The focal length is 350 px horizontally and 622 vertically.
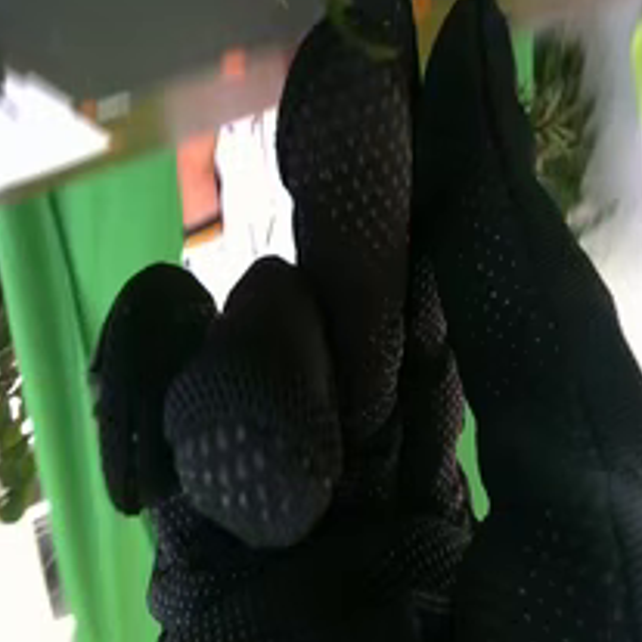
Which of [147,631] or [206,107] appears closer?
[206,107]

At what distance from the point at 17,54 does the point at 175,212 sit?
1133 millimetres

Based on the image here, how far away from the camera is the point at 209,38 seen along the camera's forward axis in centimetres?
22.4

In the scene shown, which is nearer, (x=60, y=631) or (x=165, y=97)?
(x=165, y=97)

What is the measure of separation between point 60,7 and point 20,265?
4.387 ft

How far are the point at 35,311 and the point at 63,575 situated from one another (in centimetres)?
54.9

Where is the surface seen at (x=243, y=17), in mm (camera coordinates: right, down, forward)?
(-48, -106, 216)

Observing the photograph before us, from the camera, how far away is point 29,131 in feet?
0.832

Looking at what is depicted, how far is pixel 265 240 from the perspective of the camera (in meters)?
0.785

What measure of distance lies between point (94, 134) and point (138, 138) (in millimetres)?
44

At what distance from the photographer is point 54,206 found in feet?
3.960

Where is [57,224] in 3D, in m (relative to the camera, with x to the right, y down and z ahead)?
(-0.931, -0.191, 1.214)

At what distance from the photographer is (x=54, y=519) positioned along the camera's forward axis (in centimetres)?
123.3

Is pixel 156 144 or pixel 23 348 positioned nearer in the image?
pixel 156 144

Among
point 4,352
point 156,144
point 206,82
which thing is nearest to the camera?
point 206,82

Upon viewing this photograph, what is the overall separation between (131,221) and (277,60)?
113.9 cm

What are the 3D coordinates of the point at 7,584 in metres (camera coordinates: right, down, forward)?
(-1.997, 0.946, 2.194)

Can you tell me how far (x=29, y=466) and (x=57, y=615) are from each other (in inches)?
37.62

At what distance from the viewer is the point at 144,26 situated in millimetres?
192

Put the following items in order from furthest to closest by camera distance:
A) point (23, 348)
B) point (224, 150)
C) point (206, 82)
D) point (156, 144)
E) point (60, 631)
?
point (60, 631)
point (23, 348)
point (224, 150)
point (156, 144)
point (206, 82)

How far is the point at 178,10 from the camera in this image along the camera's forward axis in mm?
190

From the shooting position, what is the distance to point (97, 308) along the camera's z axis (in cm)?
122.3

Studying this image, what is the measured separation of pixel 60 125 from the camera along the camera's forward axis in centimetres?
26.2
